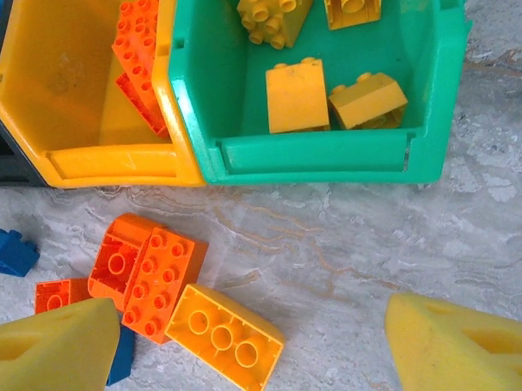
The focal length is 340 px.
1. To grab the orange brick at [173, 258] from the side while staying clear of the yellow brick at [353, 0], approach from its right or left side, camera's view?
Left
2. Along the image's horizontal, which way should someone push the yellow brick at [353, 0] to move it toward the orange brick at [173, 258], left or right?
Left
